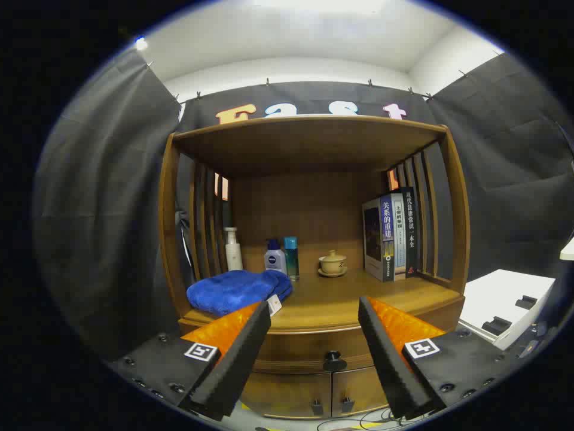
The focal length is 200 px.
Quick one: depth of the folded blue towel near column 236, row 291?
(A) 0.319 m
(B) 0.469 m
(A) 0.319 m
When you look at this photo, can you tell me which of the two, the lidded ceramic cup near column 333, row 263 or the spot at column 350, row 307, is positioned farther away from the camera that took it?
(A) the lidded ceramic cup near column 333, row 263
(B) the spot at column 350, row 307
(A) the lidded ceramic cup near column 333, row 263
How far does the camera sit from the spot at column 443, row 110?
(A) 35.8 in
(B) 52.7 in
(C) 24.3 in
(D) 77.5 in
(A) 35.8 in
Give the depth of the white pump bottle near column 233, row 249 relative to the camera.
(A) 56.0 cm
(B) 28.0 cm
(A) 56.0 cm
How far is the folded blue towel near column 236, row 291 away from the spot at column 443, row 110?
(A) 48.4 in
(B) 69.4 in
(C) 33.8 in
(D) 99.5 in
(B) 69.4 in
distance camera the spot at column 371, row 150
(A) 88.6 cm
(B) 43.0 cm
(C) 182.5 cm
(B) 43.0 cm
